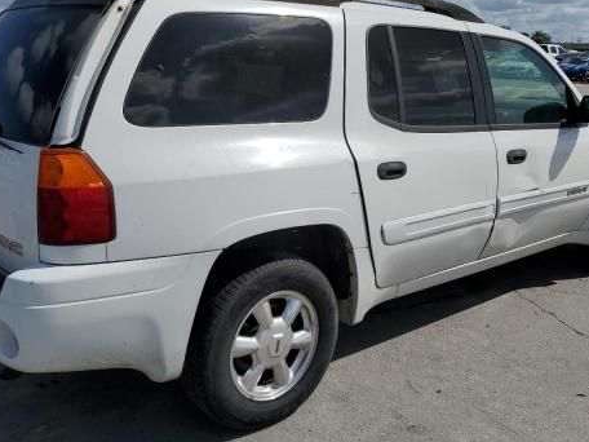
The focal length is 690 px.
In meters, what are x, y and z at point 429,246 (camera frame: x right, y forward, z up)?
(0.69, 3.55, -0.13)

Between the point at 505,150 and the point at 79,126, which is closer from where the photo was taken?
the point at 79,126

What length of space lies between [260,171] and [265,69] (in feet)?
1.51

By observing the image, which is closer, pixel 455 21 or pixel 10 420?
pixel 10 420

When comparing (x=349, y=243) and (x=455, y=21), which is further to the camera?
(x=455, y=21)

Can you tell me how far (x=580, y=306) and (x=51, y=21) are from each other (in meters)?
3.61

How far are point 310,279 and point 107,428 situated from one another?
112 cm

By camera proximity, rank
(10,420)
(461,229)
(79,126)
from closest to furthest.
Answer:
(79,126)
(10,420)
(461,229)

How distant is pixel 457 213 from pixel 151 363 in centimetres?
181

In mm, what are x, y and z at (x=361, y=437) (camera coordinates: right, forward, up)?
(288, 3004, -937)

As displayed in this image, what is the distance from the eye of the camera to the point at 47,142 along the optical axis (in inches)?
96.6

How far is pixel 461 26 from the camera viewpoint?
3.84m

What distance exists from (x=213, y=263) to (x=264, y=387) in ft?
2.28

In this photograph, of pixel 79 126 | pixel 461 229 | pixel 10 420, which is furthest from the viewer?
pixel 461 229

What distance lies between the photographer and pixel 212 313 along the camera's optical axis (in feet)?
8.97

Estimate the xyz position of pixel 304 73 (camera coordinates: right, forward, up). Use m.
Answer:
(0.04, 3.01, 0.64)

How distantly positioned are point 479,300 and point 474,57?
1.64 metres

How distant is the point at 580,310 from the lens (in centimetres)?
446

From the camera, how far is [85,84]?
2.47 meters

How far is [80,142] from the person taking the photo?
2434mm

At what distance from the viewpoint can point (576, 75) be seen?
117 feet

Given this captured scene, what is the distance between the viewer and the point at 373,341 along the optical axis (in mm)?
3948

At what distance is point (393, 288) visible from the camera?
3.51 m
